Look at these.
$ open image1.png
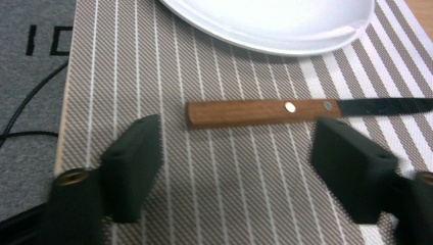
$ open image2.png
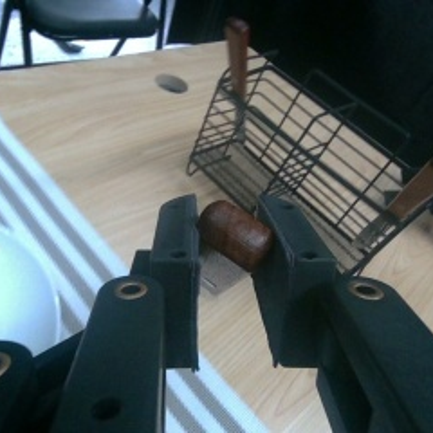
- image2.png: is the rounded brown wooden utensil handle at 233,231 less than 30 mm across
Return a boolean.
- True
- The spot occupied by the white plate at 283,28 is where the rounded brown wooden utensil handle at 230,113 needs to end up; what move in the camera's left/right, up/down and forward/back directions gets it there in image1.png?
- 45 mm to the right / 70 mm up / 52 mm forward.
